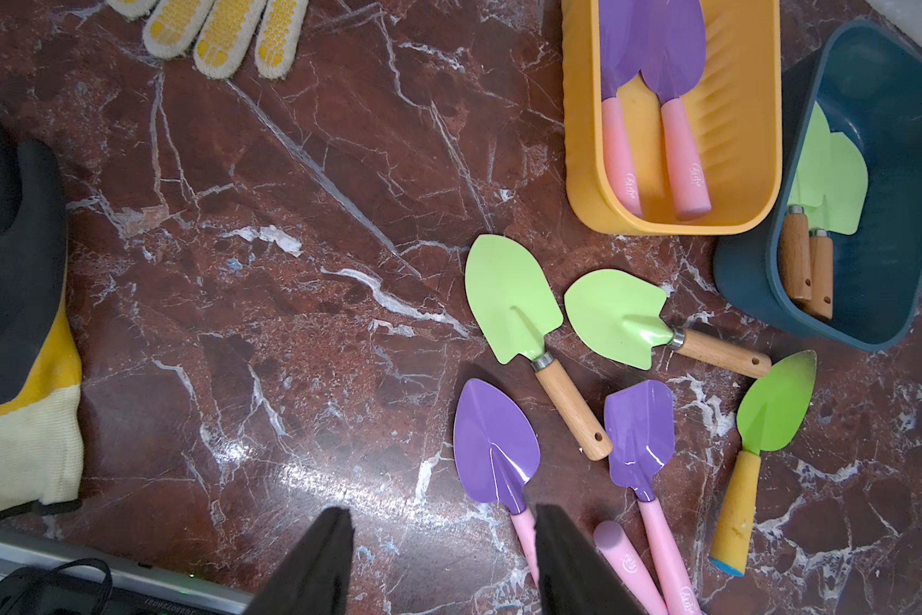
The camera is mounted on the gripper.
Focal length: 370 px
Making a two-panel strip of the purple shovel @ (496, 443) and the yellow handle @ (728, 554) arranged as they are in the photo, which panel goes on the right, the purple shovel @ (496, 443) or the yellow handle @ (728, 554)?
The yellow handle

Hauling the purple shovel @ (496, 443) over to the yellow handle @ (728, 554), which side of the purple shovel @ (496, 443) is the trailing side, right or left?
Left

